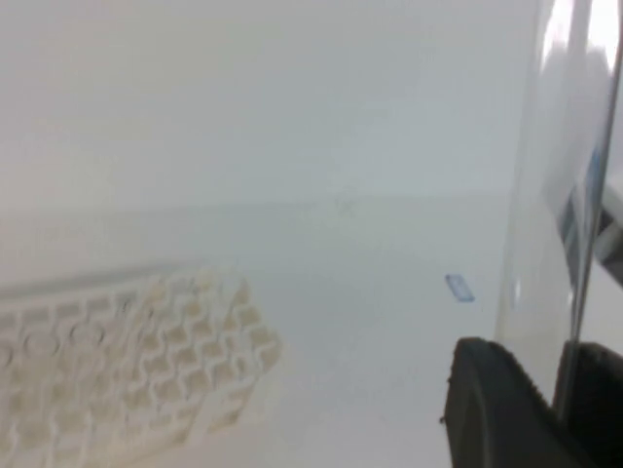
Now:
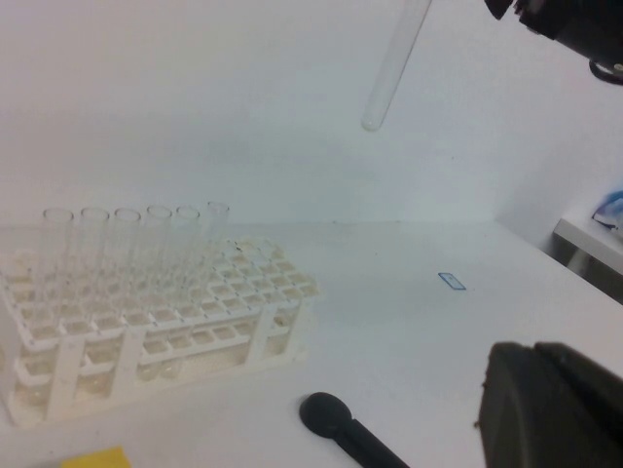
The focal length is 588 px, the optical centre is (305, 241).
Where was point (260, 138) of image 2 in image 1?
[239, 120]
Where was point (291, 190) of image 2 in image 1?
[278, 175]
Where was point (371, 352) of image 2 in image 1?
[347, 408]
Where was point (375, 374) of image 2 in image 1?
[347, 445]
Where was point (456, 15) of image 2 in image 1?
out of view
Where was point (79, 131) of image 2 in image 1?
out of view
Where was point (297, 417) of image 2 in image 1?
out of view
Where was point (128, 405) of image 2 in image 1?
out of view
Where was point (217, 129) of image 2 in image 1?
[183, 111]
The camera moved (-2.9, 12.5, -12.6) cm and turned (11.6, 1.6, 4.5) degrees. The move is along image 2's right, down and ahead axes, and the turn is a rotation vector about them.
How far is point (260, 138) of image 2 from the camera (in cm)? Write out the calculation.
Same point in image 1: (239, 120)
Lens distortion: small
With the camera's turn undone = (239, 120) rotated by (-11.6, -1.6, -4.5) degrees = (219, 246)
Shift in y = 246 - 138 = 108 px
Pixels from centre = 246 - 241 = 5 px
Depth = (focal length * move down - pixels from centre * move ahead) / shift = (588 * 12.5 - 5 * (-12.6)) / 108 = (7350 - (-63)) / 108 = 7413 / 108 = 68.6 cm
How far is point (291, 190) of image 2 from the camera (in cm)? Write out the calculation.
Same point in image 1: (278, 175)
Lens distortion: small
With the camera's turn undone = (278, 175) rotated by (-11.6, -1.6, -4.5) degrees = (261, 297)
Shift in y = 297 - 190 = 107 px
Pixels from centre = 297 - 241 = 56 px
Depth = (focal length * move down - pixels from centre * move ahead) / shift = (588 * 12.5 - 56 * (-12.6)) / 107 = (7350 - (-705.6)) / 107 = 8055.6 / 107 = 75.3 cm
